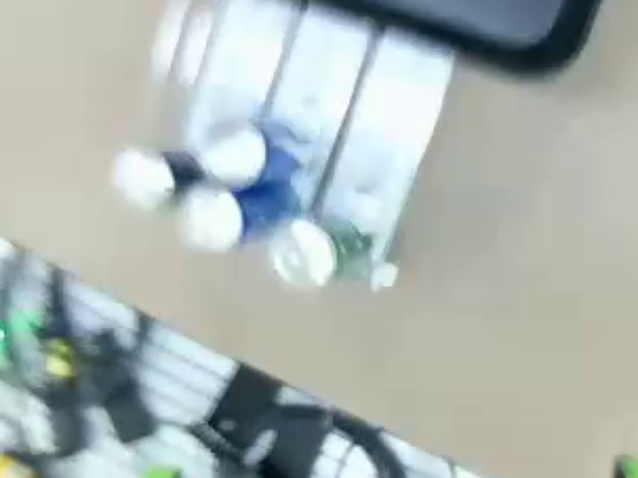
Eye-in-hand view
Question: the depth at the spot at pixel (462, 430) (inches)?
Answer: Close to 26.3 in.

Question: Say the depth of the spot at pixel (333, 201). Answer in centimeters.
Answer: 67.1 cm.

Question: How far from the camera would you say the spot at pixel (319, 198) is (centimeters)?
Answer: 67.7 cm or so.

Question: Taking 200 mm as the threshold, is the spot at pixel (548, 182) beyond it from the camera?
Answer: yes

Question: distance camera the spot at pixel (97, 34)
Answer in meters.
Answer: 0.733 m, roughly.

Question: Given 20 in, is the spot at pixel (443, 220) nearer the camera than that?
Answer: no

